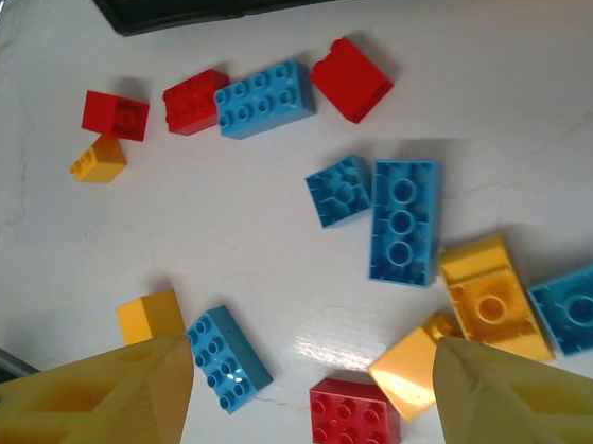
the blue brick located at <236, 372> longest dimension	6.1 cm.
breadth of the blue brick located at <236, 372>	3.6 cm.
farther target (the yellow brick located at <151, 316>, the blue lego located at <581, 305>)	The yellow brick.
